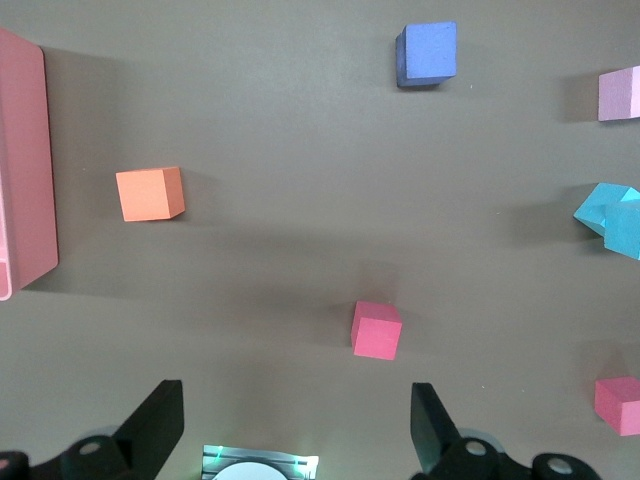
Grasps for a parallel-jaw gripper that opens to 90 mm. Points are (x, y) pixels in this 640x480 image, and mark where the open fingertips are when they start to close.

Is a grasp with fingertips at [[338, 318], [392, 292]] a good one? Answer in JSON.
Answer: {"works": false, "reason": "slips"}

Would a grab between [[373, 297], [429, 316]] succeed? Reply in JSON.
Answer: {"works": false, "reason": "slips"}

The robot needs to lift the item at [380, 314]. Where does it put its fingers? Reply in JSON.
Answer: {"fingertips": [[343, 325], [402, 338]]}

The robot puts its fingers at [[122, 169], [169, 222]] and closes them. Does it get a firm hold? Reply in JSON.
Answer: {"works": true}

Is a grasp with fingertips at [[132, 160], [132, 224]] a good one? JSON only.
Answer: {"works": true}

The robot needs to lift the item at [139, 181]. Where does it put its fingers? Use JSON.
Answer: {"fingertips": [[151, 160], [156, 225]]}

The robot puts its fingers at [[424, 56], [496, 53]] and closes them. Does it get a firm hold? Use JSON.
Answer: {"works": false, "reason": "finger_hits_object"}

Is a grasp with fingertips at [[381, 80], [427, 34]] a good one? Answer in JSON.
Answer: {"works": false, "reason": "finger_hits_object"}

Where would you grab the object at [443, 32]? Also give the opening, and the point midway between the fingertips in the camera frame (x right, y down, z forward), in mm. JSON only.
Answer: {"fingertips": [[406, 91], [441, 20]], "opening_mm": 89, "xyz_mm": [124, -231, 474]}

